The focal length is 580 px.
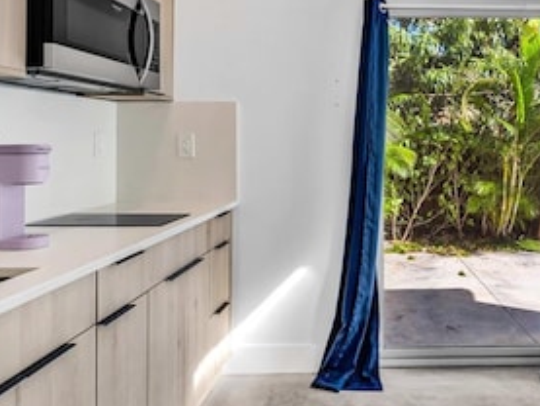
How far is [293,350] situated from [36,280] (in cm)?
199

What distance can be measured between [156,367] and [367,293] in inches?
46.2

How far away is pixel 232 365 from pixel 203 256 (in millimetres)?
842

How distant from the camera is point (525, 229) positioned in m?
3.06

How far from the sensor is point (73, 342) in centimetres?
161

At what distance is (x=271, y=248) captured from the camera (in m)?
3.18

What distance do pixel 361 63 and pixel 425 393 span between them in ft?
5.44

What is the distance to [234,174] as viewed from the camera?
3119mm

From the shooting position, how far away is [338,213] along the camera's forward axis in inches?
122

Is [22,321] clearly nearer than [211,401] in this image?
Yes

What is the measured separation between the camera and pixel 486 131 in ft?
9.98

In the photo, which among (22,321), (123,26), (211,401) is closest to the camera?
(22,321)

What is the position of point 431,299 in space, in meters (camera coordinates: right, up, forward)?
(0.91, -0.53, 3.21)

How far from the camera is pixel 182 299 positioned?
2.44 meters

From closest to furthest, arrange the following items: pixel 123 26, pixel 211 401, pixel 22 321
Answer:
pixel 22 321
pixel 123 26
pixel 211 401

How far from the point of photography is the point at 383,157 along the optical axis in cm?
293

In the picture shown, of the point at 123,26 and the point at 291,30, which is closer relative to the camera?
the point at 123,26

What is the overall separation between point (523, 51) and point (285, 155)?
1423 mm

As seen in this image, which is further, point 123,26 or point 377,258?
point 377,258

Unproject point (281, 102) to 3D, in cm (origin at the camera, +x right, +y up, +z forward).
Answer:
(7, 54, 309)

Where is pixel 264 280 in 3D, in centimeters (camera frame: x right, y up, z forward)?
(-1, -40, 320)

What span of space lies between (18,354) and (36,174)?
2.22 ft

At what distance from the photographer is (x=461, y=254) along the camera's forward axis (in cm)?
315
